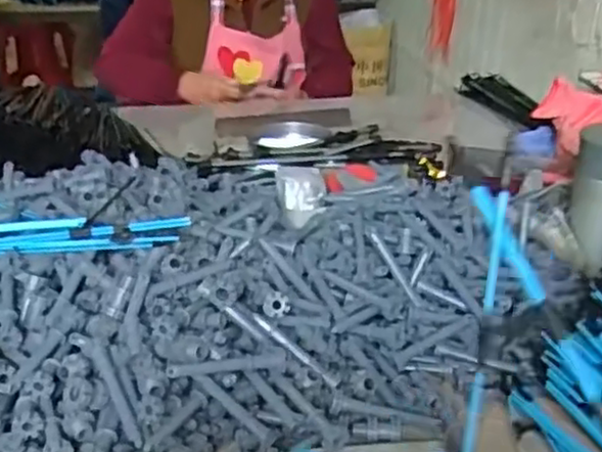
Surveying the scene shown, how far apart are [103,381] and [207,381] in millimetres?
83

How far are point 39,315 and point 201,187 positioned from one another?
1.117 feet

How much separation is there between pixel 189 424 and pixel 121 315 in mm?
112

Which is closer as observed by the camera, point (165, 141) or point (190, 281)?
point (190, 281)

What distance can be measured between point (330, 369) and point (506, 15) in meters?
1.12

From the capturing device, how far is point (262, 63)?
61.08 inches

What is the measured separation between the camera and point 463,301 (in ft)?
2.29

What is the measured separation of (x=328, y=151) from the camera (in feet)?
3.40

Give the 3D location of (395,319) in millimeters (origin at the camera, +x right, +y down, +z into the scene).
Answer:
(86, 87, 658)

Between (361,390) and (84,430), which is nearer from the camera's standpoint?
(84,430)

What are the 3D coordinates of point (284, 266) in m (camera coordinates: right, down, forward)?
(-0.016, 0.040, 0.692)

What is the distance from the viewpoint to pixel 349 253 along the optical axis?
717 millimetres

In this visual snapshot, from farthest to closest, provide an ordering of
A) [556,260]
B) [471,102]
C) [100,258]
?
[471,102], [556,260], [100,258]

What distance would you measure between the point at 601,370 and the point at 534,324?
0.351 feet

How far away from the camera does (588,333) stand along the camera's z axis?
0.59m

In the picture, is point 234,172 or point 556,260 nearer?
point 556,260

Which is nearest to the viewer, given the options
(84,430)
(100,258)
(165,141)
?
(84,430)

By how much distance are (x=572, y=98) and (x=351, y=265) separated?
1.725 feet

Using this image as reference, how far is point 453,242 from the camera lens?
2.468 ft

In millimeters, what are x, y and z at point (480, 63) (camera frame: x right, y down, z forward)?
(402, -360, 1650)

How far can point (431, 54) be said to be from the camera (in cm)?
190.2

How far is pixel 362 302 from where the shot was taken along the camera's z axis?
0.68 metres

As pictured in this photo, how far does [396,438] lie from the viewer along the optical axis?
55.6cm
